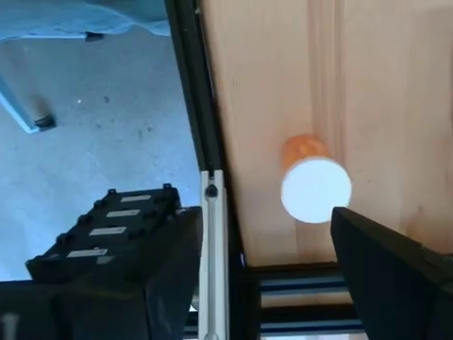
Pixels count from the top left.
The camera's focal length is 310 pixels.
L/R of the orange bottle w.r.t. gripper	Right
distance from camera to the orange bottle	195 millimeters
